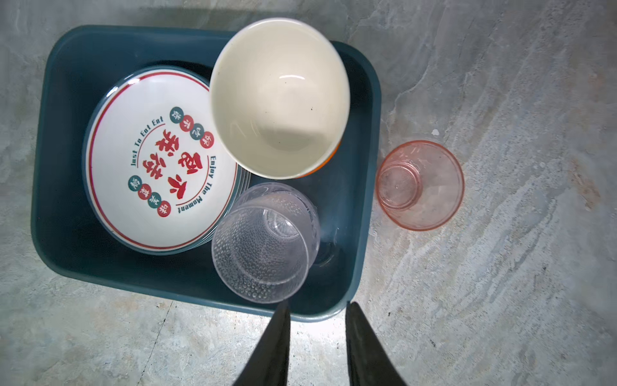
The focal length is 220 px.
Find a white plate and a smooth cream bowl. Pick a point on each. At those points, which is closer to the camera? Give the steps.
White plate: at (161, 174), depth ≈ 26.3 cm
Smooth cream bowl: at (279, 83), depth ≈ 21.2 cm
Comparison: 21.2 < 26.3
Closer to the camera: smooth cream bowl
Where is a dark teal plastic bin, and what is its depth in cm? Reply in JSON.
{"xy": [95, 55], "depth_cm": 24.1}
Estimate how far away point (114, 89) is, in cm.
25.1
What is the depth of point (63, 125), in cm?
24.3
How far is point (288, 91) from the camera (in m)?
0.218
